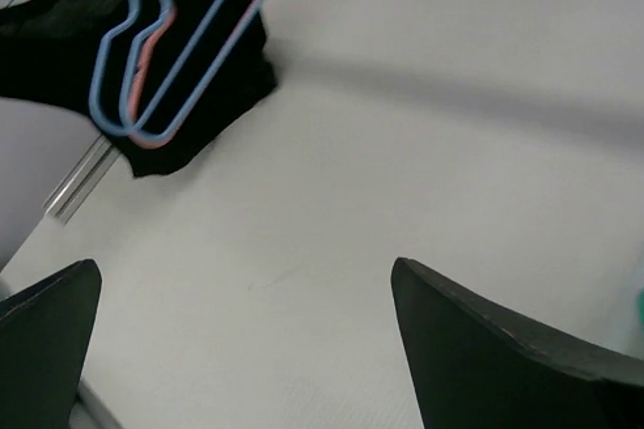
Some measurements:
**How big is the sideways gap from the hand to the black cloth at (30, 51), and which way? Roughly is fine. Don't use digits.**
two hundred eight millimetres left

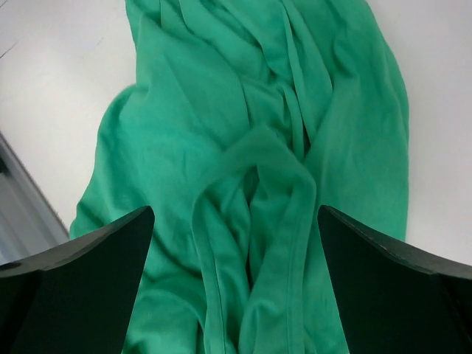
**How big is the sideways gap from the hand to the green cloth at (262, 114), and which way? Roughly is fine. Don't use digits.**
twenty millimetres right

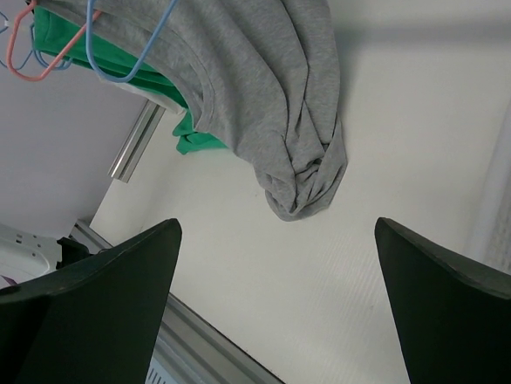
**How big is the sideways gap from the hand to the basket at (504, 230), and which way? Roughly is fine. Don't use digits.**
one hundred eighty-one millimetres right

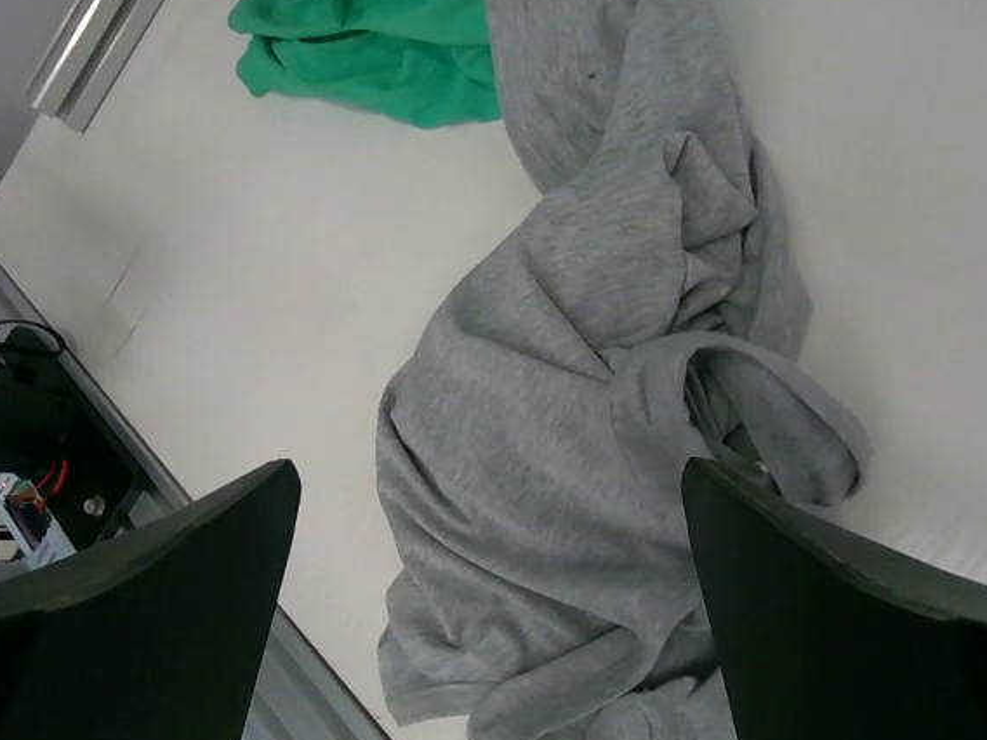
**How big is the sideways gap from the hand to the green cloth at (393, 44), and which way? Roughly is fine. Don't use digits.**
fifty-eight millimetres left

